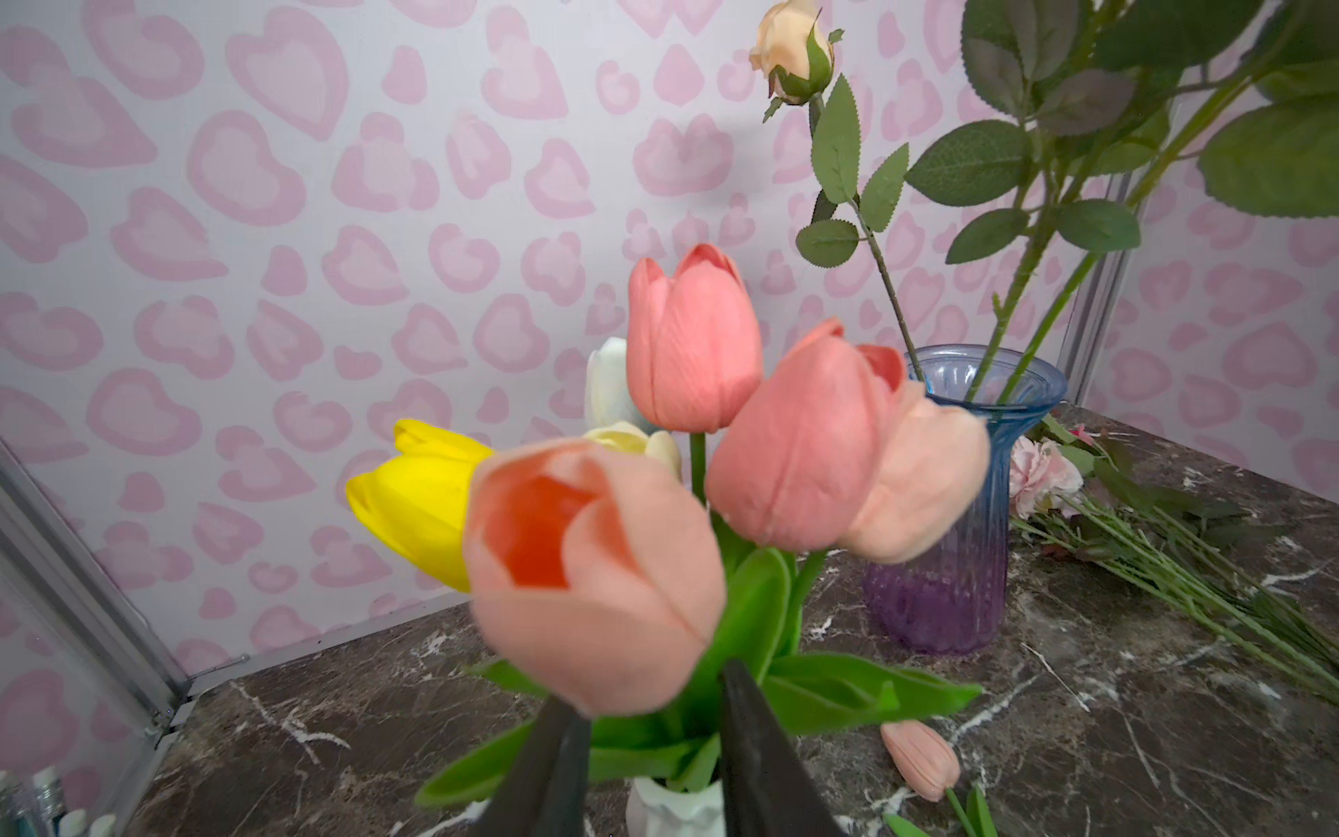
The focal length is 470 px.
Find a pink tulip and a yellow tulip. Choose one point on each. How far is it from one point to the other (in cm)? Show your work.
Pink tulip: pixel (694, 341), depth: about 10.5 cm
Yellow tulip: pixel (411, 498), depth: about 10.9 cm
Difference in the image plane: about 7.3 cm
Depth difference = 10.9 - 10.5 = 0.4 cm
Distance = sqrt(difference in the image plane^2 + depth difference^2) = sqrt(7.3^2 + 0.4^2) = 7.3 cm
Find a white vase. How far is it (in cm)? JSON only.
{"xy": [694, 806], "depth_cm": 15.8}
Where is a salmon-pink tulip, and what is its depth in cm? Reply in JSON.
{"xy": [792, 472], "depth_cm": 9.0}
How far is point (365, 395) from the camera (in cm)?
43.2
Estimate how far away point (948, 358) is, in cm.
36.3
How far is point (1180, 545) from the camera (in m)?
0.42
